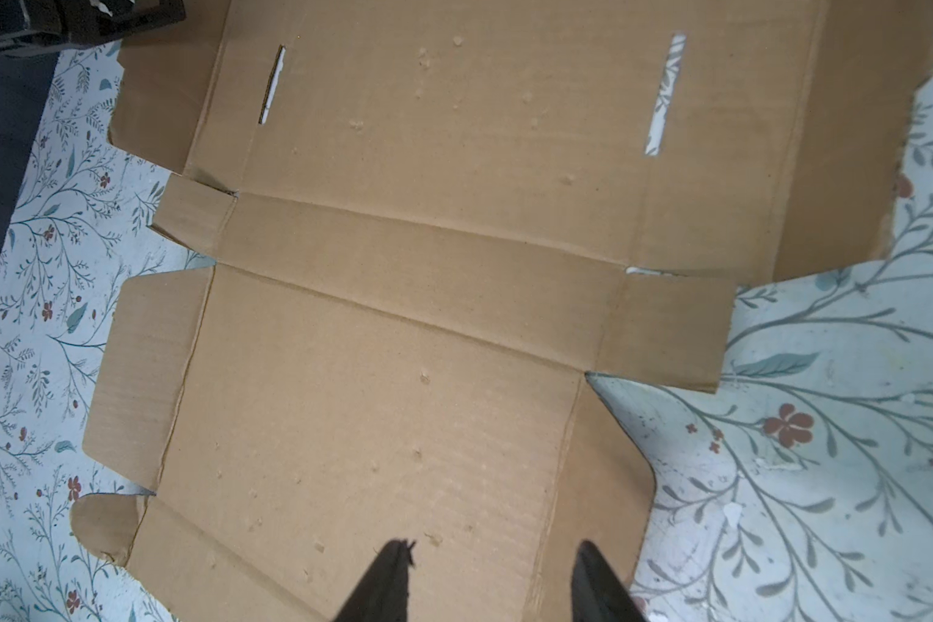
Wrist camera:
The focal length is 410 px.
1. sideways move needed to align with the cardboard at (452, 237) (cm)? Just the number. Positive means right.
-1.8
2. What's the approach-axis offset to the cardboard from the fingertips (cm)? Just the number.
16.3
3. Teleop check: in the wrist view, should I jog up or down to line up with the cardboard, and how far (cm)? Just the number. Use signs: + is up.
2.7
